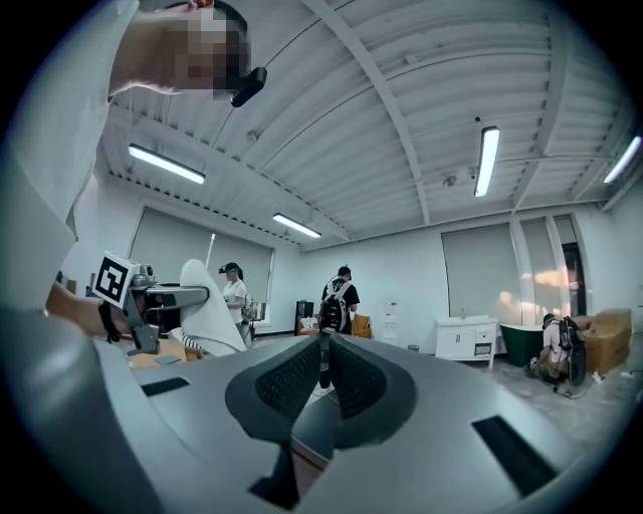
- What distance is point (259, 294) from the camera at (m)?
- Approx. 3.98 m
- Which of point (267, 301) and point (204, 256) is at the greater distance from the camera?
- Point (267, 301)
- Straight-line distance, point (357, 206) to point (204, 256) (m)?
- Approx. 3.69 m
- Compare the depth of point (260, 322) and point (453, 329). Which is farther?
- Point (260, 322)
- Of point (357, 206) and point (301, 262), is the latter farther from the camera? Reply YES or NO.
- YES
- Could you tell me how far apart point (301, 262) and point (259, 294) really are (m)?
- Approx. 1.67 m
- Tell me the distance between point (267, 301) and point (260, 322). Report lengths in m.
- Approx. 0.62 m
